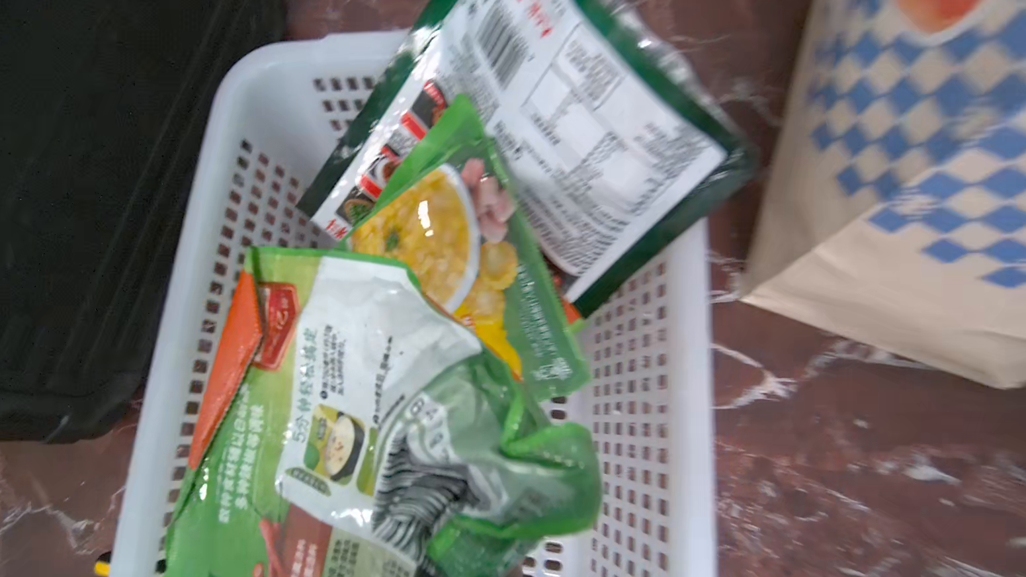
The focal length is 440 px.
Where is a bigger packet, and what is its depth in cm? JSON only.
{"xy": [624, 151], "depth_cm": 18.6}
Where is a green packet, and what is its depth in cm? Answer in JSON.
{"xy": [444, 223], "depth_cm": 23.2}
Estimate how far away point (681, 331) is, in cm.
20.0
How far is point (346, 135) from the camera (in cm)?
26.3
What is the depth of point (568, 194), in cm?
20.7
